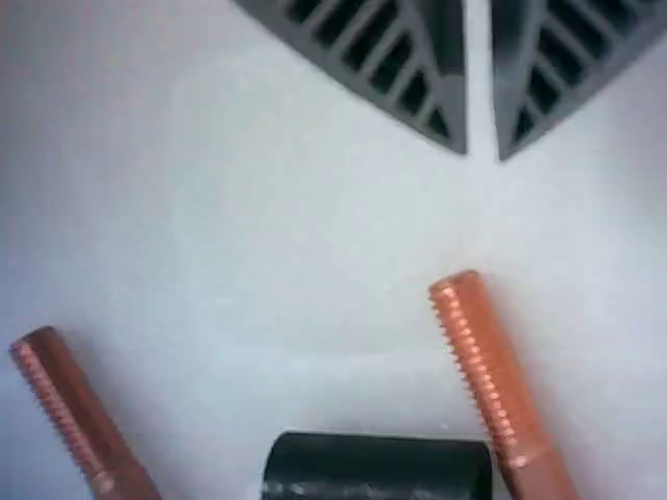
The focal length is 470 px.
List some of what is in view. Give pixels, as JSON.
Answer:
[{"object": "black sleeve", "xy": [374, 469]}]

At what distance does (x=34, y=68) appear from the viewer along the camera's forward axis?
15.2cm

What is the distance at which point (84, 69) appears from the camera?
0.510ft

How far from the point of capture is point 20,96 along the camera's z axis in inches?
5.90
